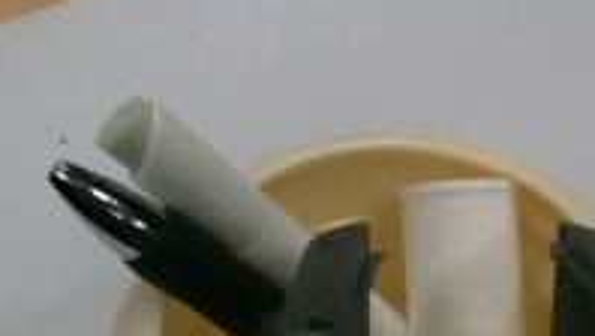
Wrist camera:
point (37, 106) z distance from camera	30.5 cm.
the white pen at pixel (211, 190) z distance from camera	10.7 cm.
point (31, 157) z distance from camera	28.3 cm.
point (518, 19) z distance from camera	32.7 cm.
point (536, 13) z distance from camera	32.9 cm.
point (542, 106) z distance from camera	28.1 cm.
